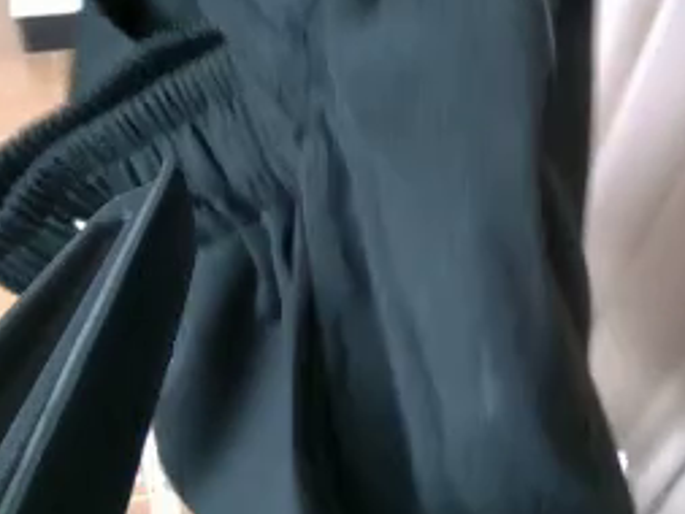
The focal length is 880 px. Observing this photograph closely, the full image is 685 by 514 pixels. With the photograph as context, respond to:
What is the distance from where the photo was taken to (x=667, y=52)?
103.6 cm

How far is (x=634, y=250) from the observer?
1.21m

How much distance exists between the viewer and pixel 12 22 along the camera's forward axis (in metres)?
2.00

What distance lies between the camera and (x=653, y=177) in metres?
1.13

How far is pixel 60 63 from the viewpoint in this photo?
1919 mm
